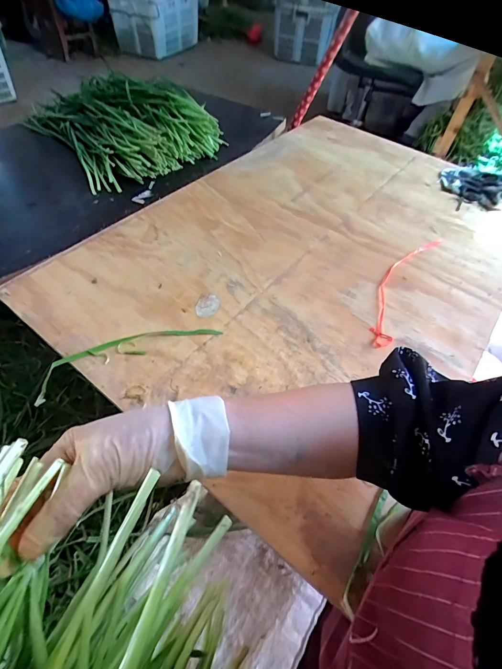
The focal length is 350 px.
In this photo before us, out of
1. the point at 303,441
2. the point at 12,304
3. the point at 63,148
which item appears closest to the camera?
the point at 303,441

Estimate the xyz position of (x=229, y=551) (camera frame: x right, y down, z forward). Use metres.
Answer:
(-0.024, 0.244, 0.393)

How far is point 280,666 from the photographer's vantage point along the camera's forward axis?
0.303 metres

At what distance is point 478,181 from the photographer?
0.797 m

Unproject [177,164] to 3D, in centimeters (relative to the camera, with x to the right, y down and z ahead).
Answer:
(-16.5, -38.2, 78.7)

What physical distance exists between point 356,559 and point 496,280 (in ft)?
1.750

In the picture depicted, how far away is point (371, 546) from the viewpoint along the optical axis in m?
0.343

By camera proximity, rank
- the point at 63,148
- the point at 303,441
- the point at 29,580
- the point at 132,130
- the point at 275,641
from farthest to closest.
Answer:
the point at 63,148 > the point at 132,130 > the point at 275,641 > the point at 303,441 > the point at 29,580

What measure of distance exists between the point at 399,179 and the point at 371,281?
392 mm

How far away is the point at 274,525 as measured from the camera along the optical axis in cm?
35.0

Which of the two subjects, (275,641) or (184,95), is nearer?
(275,641)

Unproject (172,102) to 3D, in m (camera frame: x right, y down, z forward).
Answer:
(-0.172, -0.505, 0.765)

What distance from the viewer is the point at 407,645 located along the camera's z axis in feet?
0.622

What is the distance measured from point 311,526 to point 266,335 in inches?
9.59

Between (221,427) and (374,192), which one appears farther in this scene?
(374,192)

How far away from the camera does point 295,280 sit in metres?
0.567

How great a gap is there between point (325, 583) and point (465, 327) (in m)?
0.413

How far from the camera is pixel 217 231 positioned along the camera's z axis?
0.634 metres

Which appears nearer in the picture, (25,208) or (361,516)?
(361,516)

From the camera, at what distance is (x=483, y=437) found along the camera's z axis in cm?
21.9

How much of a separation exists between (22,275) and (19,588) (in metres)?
0.476

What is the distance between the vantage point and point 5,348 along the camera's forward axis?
35.31 inches

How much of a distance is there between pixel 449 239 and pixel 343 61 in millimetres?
1534
